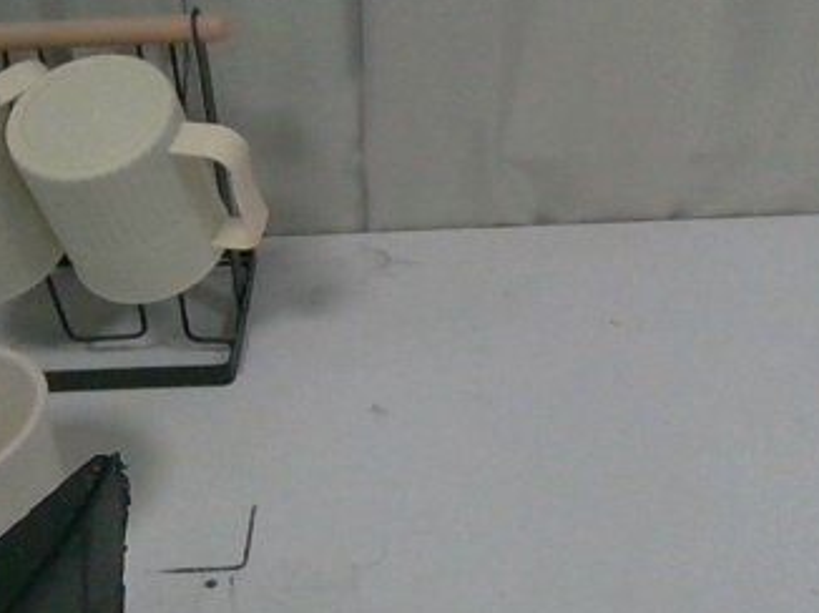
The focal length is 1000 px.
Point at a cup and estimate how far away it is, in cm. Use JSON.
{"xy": [114, 162], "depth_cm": 42.1}
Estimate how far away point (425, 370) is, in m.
0.527
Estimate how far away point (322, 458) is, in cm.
47.2
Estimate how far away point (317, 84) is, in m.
0.574
